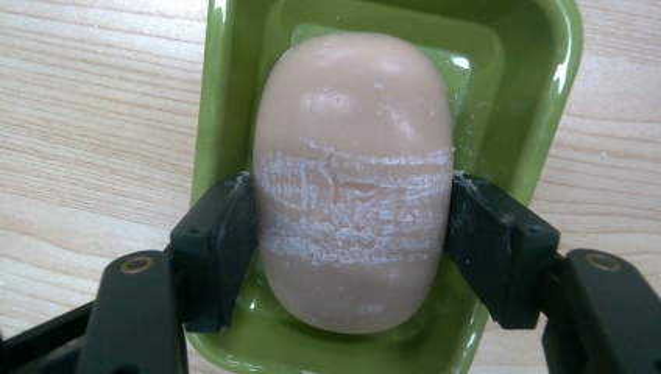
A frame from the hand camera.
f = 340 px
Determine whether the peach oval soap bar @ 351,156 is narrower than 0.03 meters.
no
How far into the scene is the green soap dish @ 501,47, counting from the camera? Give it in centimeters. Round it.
about 10 centimeters
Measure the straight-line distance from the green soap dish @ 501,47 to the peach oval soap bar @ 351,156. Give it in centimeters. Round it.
about 6 centimeters
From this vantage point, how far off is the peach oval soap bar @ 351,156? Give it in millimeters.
about 75 millimeters
